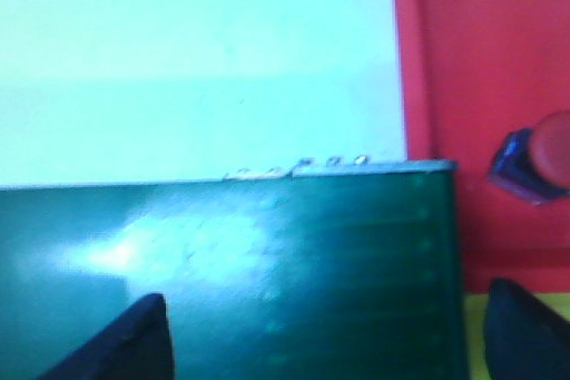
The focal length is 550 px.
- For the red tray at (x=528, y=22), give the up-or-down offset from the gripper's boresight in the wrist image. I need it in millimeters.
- Up: 42 mm
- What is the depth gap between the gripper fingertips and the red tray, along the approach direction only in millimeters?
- About 260 mm
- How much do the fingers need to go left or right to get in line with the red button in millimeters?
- Right: 110 mm
